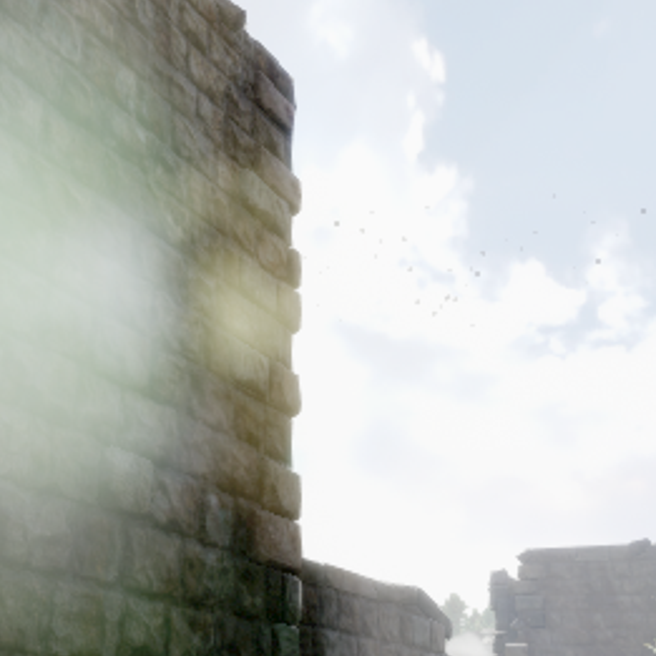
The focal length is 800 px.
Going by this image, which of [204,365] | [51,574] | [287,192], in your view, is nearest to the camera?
[51,574]

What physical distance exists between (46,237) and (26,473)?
57.5 inches

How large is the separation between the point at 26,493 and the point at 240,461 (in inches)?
84.3

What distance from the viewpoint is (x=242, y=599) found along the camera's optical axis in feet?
18.9

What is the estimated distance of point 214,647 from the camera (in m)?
5.38

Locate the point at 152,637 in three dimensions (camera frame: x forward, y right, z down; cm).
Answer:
(486, -109, 189)

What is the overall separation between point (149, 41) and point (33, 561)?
13.6ft

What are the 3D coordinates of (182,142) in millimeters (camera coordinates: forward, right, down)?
(6362, -1194, -1508)

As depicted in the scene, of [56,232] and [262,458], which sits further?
[262,458]

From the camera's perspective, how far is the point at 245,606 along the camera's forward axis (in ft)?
19.0

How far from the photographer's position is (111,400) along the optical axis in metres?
4.98

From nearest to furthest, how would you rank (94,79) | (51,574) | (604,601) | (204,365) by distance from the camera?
(51,574) < (94,79) < (204,365) < (604,601)

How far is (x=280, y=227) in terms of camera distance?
7415mm

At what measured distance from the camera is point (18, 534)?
4106 millimetres

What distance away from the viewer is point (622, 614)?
2258cm

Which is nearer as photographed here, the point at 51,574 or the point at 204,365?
the point at 51,574

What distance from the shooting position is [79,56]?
5.41m

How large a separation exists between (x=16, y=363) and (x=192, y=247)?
2.13 metres

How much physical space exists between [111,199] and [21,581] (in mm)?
2605

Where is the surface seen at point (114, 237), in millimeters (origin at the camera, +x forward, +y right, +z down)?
(5340, -1475, -622)

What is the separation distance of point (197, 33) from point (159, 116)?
4.13ft

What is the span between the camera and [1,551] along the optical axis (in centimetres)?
398

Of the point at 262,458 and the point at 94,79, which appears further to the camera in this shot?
the point at 262,458
